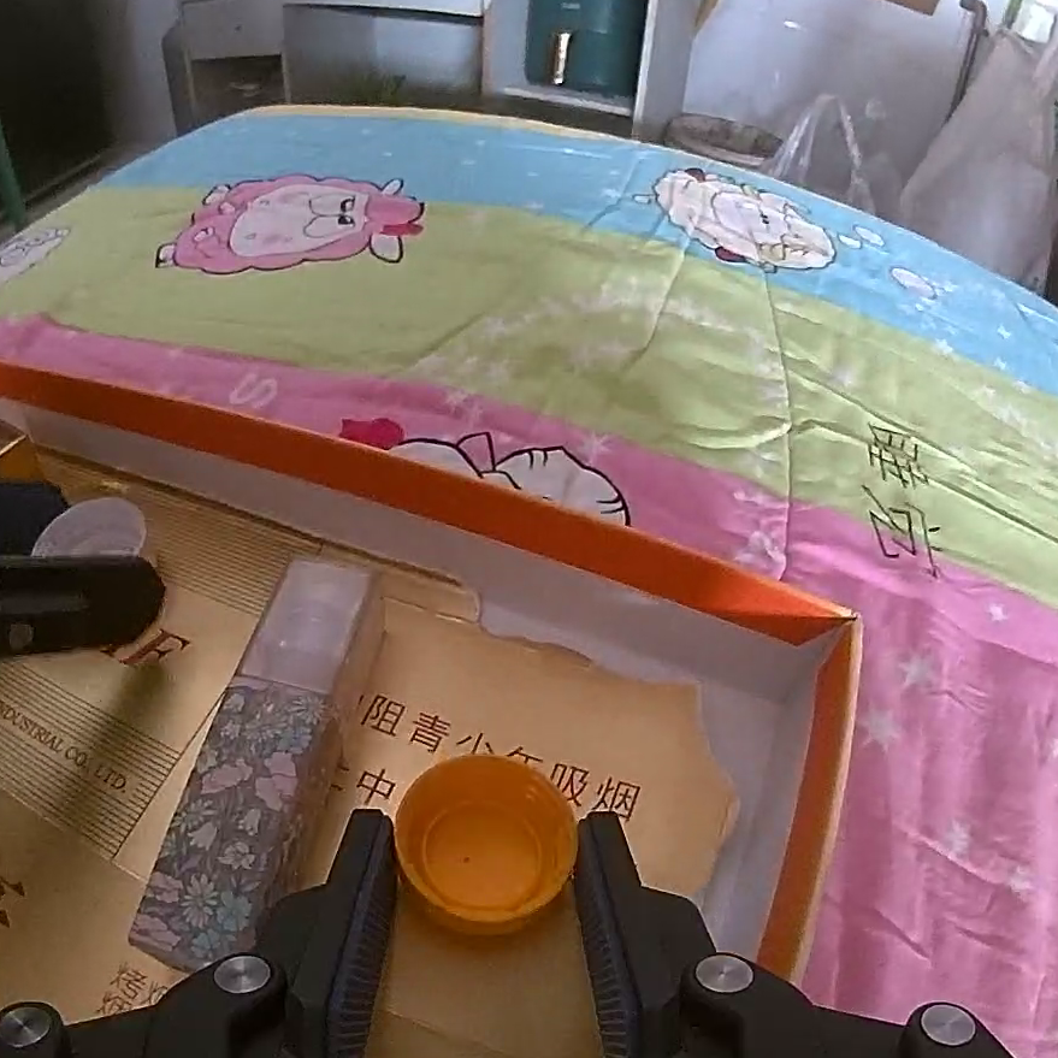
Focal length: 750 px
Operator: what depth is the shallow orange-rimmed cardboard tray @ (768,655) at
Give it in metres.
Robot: 0.133 m or so.
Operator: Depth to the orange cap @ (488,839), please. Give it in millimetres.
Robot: Depth: 119 mm.
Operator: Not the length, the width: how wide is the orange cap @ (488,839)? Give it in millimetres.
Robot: It's about 28 mm across.
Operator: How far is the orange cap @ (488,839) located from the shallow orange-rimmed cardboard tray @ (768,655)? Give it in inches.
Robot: Best guess: 2.4 in.
